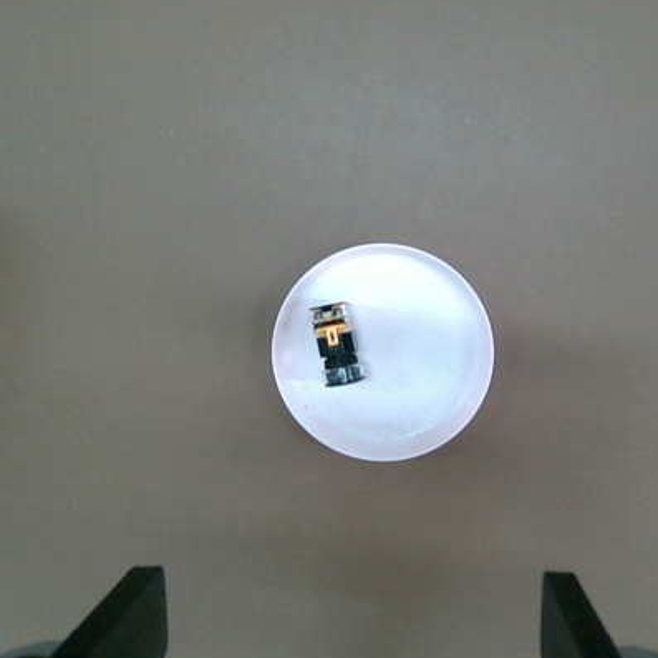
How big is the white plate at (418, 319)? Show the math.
Physical span ≈ 18.5 cm
Opposite edges: (272, 352), (493, 352)
Span in pixels = 493 - 272 = 221 px
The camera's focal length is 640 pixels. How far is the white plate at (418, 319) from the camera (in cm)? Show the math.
Depth = focal length * physical span / span in pixels = 640 * 18.5 / 221 = 53.6 cm
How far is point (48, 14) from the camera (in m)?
0.51
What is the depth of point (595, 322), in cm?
54.1
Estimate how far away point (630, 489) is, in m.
0.57
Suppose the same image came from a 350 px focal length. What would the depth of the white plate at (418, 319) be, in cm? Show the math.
Depth = focal length * physical span / span in pixels = 350 * 18.5 / 221 = 29.3 cm
